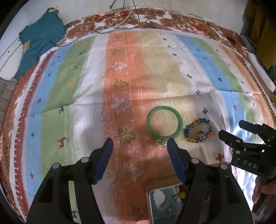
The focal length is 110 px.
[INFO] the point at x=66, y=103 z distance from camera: 8 inches
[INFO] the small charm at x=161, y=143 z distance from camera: 8 inches
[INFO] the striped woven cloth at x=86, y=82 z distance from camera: 10 inches
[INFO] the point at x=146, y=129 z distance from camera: 8 inches
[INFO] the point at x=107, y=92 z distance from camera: 9 inches
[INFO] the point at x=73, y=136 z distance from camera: 7 inches
